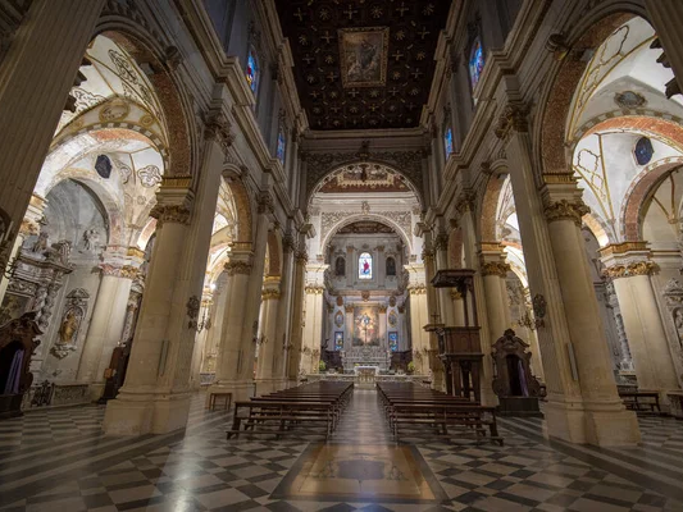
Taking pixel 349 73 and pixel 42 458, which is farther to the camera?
pixel 349 73

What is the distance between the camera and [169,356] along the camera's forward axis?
6.36 metres

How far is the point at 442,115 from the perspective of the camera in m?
14.6

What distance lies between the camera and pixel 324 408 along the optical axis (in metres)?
5.71

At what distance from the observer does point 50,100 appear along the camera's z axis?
12.3ft

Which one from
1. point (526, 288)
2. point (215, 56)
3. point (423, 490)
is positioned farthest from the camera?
point (526, 288)

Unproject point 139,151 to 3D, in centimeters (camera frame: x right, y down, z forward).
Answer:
(-728, -376, 1244)

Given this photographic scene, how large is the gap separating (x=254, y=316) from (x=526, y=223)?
7974mm

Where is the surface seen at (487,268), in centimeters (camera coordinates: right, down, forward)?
(417, 35, 960)

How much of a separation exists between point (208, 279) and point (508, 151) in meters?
17.8

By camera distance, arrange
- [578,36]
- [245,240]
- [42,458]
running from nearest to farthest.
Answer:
[42,458], [578,36], [245,240]

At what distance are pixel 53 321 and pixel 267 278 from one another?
735 centimetres

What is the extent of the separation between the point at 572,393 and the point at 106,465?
6.65 meters

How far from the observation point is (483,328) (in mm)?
9531

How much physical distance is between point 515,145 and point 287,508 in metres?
7.52

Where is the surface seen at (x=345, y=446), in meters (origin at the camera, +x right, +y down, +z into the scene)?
(0.06, 2.82, 5.05)

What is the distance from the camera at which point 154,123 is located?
980 centimetres

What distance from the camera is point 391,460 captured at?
4249 millimetres

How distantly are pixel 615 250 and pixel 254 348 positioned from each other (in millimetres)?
12913

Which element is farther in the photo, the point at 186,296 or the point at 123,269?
the point at 123,269

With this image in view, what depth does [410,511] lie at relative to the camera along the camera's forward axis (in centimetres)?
269

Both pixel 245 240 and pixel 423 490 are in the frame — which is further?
pixel 245 240

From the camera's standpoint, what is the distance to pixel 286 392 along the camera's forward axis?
875 centimetres
